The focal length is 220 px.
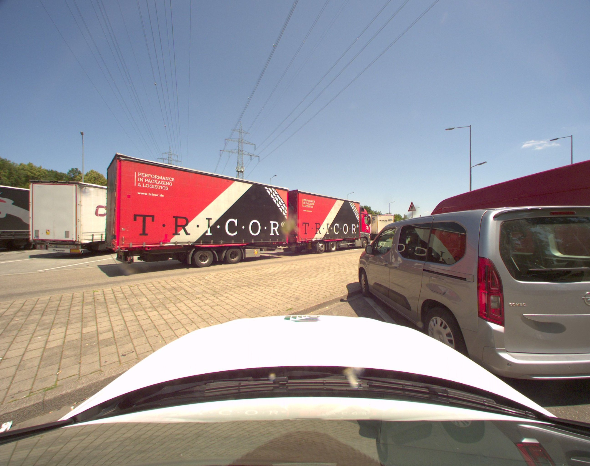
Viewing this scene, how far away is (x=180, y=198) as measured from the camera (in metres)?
8.64

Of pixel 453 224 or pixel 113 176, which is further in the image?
pixel 113 176

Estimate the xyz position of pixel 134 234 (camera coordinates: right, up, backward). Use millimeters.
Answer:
(-5601, -83, -7495)

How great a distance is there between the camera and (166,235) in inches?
329

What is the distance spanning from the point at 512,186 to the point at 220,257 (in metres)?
9.72

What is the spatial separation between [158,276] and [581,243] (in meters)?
9.49

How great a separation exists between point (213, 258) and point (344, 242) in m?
10.5

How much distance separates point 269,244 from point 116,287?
23.5 feet

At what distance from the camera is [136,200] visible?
7.63 meters

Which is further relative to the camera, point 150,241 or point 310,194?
point 310,194

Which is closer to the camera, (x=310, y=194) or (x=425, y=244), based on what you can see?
(x=425, y=244)

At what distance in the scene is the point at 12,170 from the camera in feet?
237

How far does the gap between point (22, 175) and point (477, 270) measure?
12008cm

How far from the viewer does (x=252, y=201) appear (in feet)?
35.9

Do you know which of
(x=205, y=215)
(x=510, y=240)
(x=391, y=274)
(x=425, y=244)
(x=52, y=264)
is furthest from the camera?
(x=52, y=264)

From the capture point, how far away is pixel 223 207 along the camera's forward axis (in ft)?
32.5

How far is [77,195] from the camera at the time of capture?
11409 mm

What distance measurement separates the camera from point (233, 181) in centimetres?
1030

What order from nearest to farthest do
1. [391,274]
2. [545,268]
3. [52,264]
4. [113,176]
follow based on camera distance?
[545,268], [391,274], [113,176], [52,264]

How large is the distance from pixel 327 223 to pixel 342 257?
4.49 m

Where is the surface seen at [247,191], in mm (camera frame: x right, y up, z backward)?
(-2535, 1974, -10836)

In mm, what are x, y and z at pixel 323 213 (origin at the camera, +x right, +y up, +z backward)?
(1683, 1244, -15231)

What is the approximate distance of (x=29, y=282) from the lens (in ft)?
22.6
